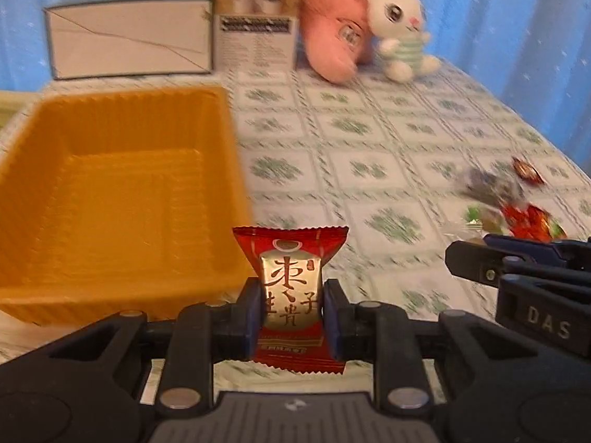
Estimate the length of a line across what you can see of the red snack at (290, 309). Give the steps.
Real size ≈ 5.7 cm
Opposite edges: (290, 229), (290, 370)
Apparent size = 370 - 229 = 141 px
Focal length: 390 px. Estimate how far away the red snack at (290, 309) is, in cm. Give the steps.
Depth = focal length × real size / apparent size = 390 × 5.7 / 141 = 15.8 cm
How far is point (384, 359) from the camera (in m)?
0.073
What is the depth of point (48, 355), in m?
0.065
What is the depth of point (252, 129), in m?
0.462
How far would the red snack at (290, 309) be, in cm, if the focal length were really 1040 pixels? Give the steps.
Depth = focal length × real size / apparent size = 1040 × 5.7 / 141 = 42.0 cm
